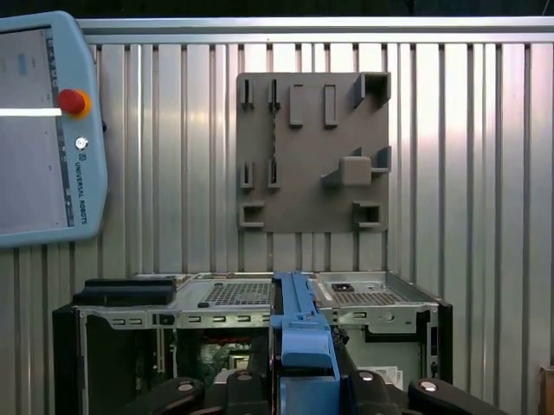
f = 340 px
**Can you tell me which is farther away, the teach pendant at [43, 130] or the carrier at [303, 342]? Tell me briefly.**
The farther one is the teach pendant.

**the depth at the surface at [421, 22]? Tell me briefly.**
Approximately 46.8cm.

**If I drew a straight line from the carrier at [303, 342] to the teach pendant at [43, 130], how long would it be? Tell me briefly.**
It comes to 46.5cm.

